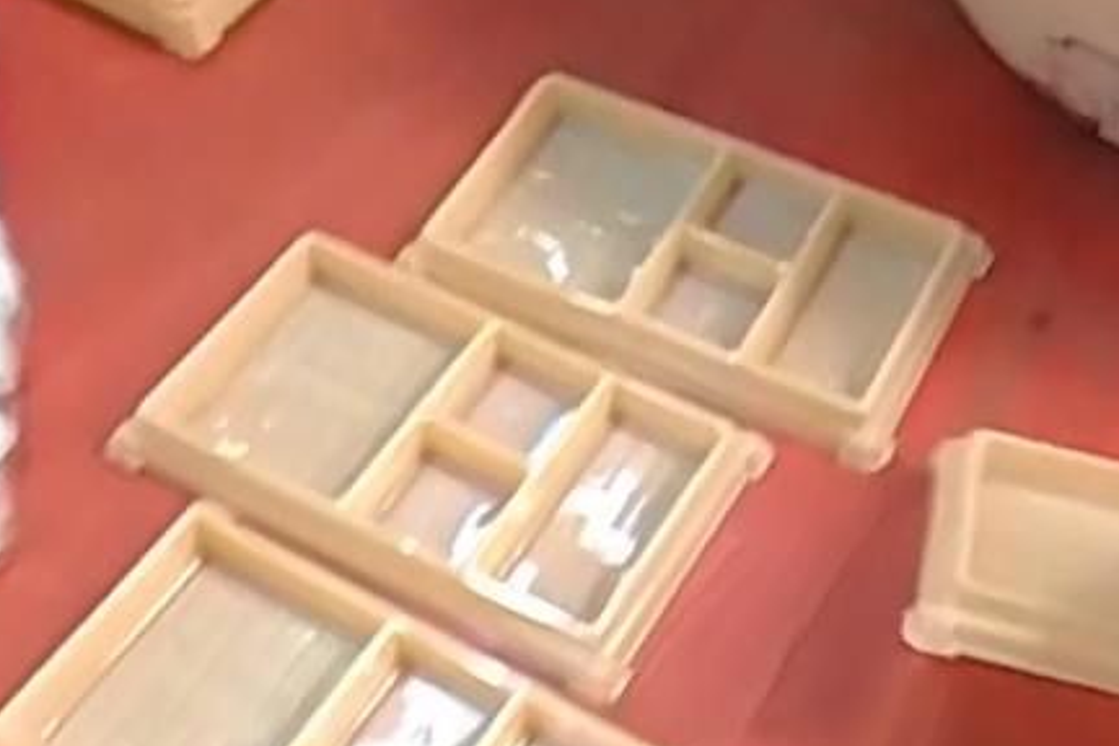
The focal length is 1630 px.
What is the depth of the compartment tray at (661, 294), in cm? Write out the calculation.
Opposite edges: (474, 159), (935, 354)
Actual size: about 13.1 cm
Apparent size = sqrt((935 - 474)^2 + (354 - 159)^2) = 501 px
Distance from the camera = focal length * actual size / apparent size = 1630 * 13.1 / 501 = 42.6 cm
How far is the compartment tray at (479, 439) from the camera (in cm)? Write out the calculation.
Opposite edges: (210, 329), (689, 573)
Actual size: about 12.9 cm
Apparent size = sqrt((689 - 210)^2 + (573 - 329)^2) = 538 px
Distance from the camera = focal length * actual size / apparent size = 1630 * 12.9 / 538 = 39.1 cm
